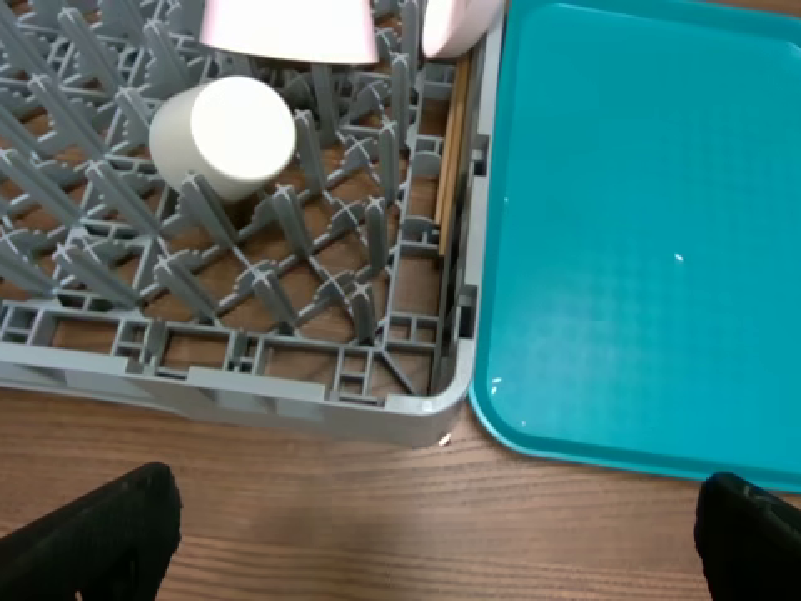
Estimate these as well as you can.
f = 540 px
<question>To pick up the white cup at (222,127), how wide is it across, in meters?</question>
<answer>0.060 meters</answer>
